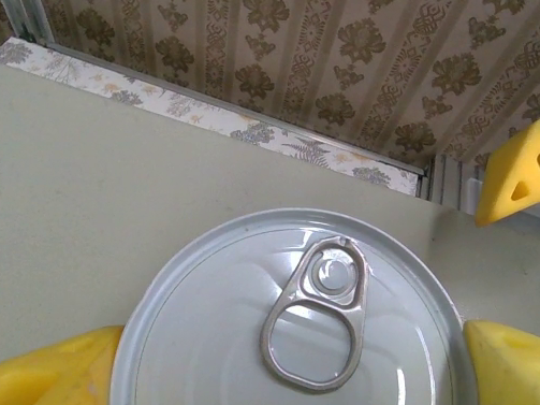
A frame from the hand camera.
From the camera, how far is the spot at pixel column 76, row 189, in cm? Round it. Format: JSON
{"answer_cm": 18}
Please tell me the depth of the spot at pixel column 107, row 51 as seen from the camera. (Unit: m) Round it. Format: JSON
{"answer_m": 0.74}
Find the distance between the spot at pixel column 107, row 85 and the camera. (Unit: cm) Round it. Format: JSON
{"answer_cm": 67}
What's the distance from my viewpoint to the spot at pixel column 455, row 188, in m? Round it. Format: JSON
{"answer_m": 0.66}
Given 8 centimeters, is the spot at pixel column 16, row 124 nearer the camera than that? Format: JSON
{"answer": false}
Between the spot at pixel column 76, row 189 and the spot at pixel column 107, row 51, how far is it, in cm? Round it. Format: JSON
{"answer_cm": 65}
